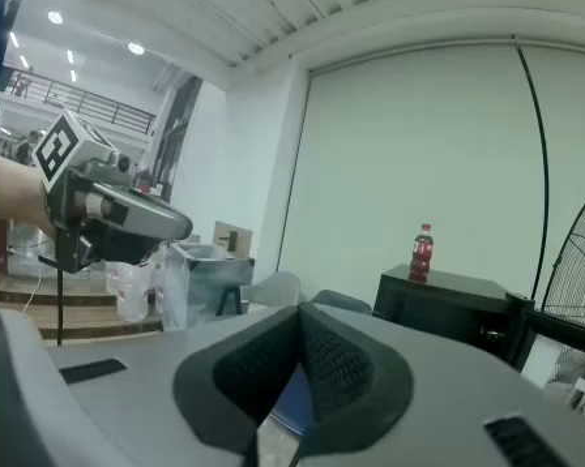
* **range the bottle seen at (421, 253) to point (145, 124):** 7.76 meters.
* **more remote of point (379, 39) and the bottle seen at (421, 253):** Point (379, 39).
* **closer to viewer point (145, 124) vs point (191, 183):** Point (191, 183).
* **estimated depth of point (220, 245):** 1.69 meters.
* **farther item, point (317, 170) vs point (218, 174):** Point (218, 174).
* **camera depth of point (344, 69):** 1.31 meters.
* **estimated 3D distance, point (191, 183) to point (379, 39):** 2.60 meters.
